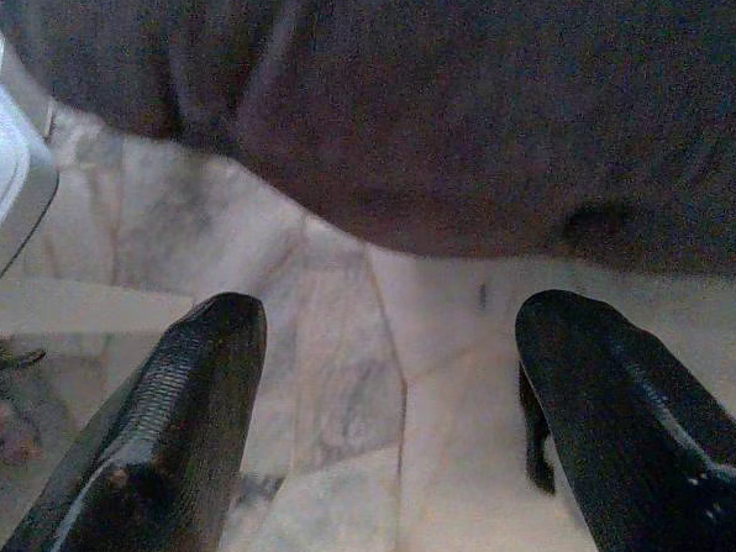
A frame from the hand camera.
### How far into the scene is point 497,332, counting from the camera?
63.4 cm

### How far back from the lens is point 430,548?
61.1 cm

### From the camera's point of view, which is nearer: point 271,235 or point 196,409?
Point 196,409

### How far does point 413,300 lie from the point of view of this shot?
65.6 cm

